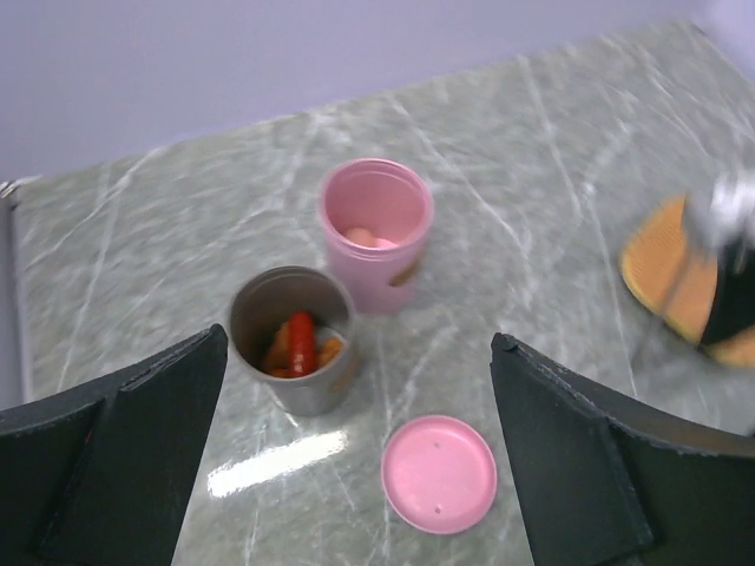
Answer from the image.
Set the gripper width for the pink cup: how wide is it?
My estimate is 9.2 cm.
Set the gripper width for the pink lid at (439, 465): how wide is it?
My estimate is 11.3 cm.
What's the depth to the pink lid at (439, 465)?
Its depth is about 47.3 cm.
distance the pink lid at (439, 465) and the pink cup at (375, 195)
Approximately 29.0 cm.
